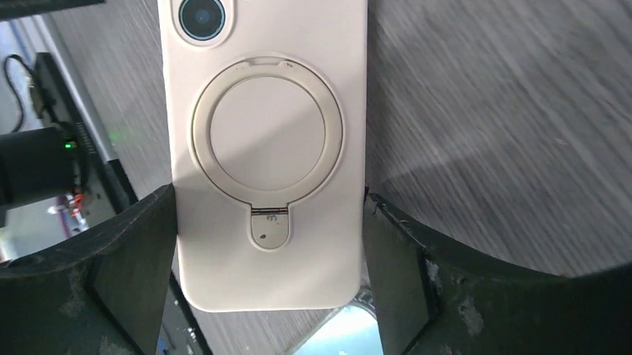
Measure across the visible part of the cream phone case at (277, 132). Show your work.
True span ≈ 7.2 cm
Edge pixels: (169, 132), (364, 132)
Span in the image = 364 − 169 = 195 px
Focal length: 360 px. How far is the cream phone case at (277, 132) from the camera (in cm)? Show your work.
Depth = focal length × true span / span in the image = 360 × 7.2 / 195 = 13.3 cm
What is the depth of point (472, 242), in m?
0.13
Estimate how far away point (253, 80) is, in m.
0.13
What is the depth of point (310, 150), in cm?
13.3
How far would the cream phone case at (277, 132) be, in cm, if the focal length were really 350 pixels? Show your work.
Depth = focal length × true span / span in the image = 350 × 7.2 / 195 = 12.9 cm
